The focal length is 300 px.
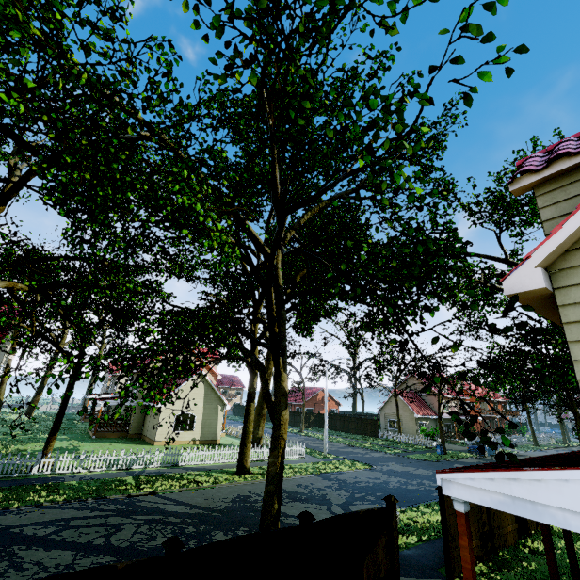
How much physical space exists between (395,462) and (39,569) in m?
25.3

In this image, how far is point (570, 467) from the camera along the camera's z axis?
3.78 meters

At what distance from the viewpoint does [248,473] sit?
62.3 ft

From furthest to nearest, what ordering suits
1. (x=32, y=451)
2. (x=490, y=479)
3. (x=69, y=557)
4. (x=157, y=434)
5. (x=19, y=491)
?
(x=157, y=434), (x=32, y=451), (x=19, y=491), (x=69, y=557), (x=490, y=479)

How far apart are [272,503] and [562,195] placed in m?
10.5

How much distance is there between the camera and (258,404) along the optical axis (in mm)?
28990

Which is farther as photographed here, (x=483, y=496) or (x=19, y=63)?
(x=19, y=63)

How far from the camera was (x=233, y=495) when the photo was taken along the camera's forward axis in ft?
49.5

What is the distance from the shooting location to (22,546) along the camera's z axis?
917 cm

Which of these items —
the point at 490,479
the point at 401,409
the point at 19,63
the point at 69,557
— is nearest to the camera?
the point at 490,479

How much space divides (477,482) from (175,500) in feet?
46.2

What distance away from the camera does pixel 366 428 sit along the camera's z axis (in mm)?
43629

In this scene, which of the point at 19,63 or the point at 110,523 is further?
the point at 110,523

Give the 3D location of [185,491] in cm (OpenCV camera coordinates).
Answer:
(-533, 1017, 1539)

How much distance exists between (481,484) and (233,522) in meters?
11.0

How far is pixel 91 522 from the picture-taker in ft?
36.5

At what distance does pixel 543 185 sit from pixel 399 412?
45.4 m

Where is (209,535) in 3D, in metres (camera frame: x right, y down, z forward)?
(-2.85, 8.63, 10.74)

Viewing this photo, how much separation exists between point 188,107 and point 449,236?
662cm

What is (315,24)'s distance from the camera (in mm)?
4439

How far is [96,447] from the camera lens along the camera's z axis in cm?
2335

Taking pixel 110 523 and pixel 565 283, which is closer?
pixel 565 283

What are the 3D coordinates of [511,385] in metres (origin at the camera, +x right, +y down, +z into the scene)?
(11.89, 5.12, 16.34)
